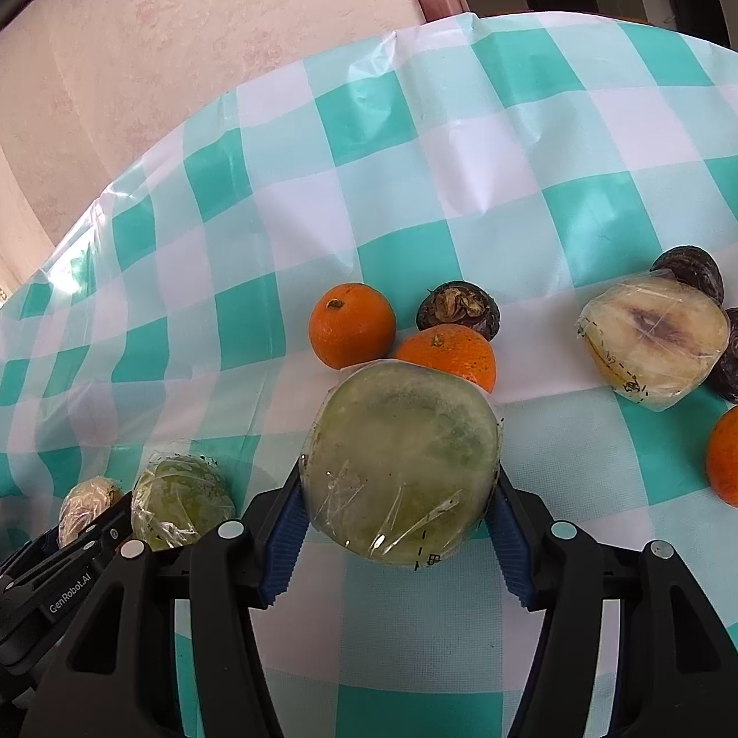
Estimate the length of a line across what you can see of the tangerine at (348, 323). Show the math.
True size ≈ 4.3 cm
Edge pixels: (308, 334), (393, 312)
Size in pixels = √((393 - 308)² + (334 - 312)²) = 88 px
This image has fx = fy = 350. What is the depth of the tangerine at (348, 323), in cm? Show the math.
Distance from the camera = focal length × true size / size in pixels = 350 × 4.3 / 88 = 17.1 cm
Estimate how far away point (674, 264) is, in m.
0.112
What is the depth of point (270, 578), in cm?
6.8
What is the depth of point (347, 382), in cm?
10.8
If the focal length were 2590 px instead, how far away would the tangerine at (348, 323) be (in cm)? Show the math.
Distance from the camera = focal length × true size / size in pixels = 2590 × 4.3 / 88 = 126.6 cm
